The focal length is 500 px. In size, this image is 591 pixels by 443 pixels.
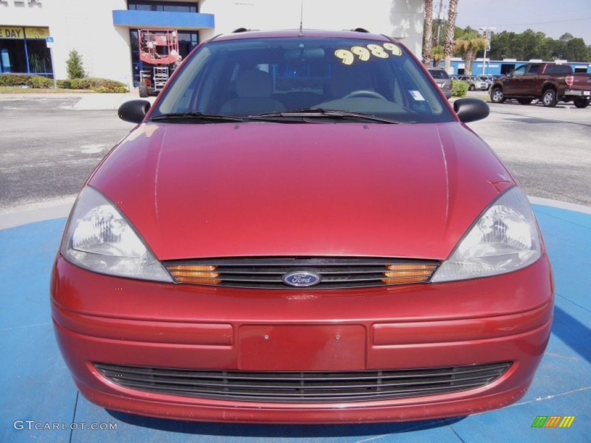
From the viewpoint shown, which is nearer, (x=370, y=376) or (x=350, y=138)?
(x=370, y=376)

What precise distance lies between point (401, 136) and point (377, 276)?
2.85 ft

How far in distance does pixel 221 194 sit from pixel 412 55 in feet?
6.15

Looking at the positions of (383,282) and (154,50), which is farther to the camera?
(154,50)

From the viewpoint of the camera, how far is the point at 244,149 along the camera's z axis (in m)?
2.08

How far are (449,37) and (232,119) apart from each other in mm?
30590

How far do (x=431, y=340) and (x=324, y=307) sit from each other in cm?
33

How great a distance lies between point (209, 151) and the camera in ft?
6.81

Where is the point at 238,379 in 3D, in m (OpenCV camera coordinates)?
(-0.18, 0.49, 1.57)

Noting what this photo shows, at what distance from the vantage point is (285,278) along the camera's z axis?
1.56 m

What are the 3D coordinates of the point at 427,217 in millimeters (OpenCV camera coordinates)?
(442, -13, 1684)

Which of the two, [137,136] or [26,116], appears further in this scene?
[26,116]

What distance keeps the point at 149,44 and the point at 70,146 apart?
19.5m

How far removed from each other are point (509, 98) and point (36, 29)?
84.1 ft

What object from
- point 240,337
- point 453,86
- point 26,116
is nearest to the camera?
point 240,337

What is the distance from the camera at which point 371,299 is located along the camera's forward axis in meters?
1.53

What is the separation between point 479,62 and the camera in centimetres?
6356

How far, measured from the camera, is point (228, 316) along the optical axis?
1492 millimetres

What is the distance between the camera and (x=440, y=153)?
2066 millimetres

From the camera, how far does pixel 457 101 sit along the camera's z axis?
3.00m

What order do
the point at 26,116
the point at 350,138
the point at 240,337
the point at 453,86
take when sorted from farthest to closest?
the point at 453,86 > the point at 26,116 > the point at 350,138 > the point at 240,337

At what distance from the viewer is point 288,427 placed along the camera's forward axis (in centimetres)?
197

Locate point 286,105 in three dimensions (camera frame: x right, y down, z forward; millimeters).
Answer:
(-46, -601, 2621)
